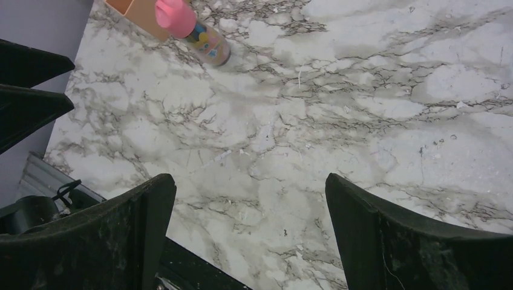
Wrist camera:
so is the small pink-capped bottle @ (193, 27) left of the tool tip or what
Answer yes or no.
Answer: Yes.
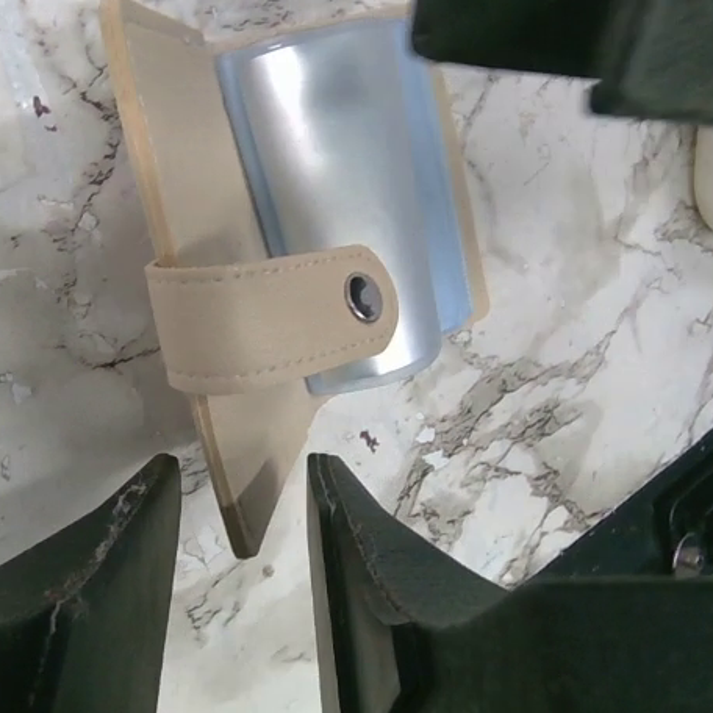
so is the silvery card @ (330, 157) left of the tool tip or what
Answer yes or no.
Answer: No.
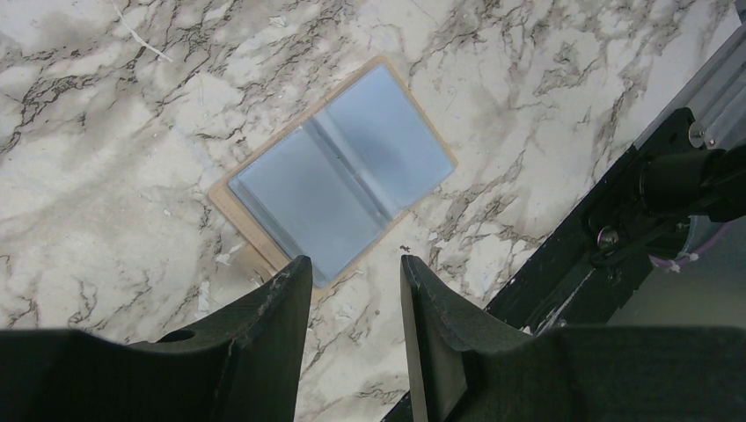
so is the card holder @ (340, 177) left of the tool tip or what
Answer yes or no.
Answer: Yes.
